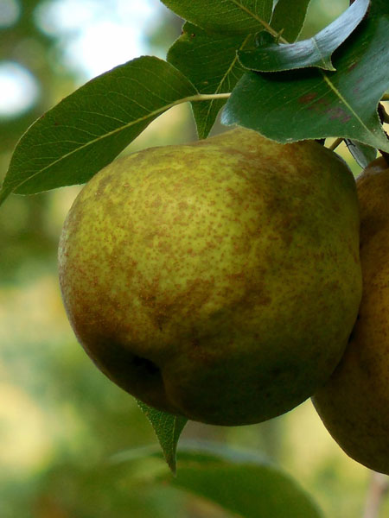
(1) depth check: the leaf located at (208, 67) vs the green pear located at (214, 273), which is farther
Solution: The leaf is more distant.
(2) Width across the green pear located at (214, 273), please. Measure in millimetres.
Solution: The green pear located at (214, 273): about 74mm.
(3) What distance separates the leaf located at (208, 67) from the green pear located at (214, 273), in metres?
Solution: I get 0.092m.
